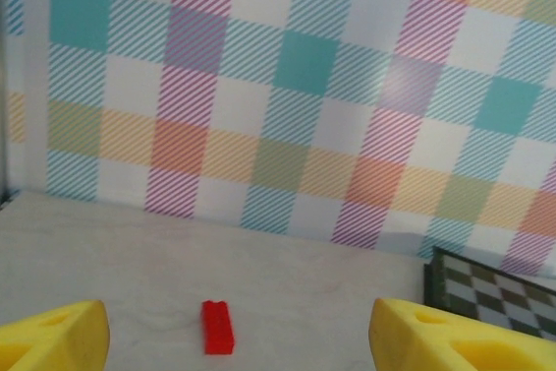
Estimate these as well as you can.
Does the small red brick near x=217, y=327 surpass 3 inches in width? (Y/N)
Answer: N
